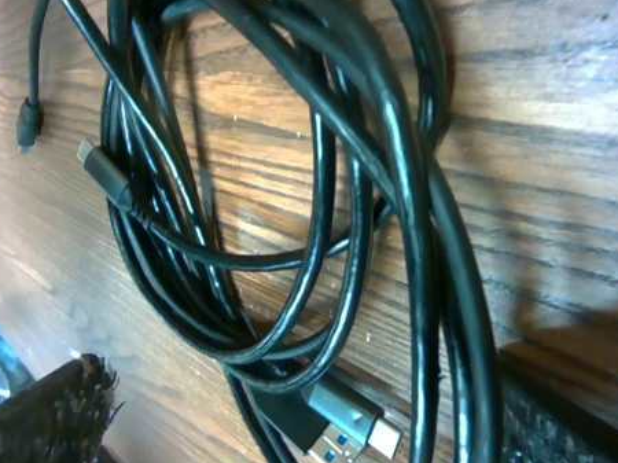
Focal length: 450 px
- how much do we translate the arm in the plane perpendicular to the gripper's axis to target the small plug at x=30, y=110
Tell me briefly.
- Slide 13.5 centimetres to the left and 2.9 centimetres up.
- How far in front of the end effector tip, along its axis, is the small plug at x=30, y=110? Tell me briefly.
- Something like 14.8 centimetres.
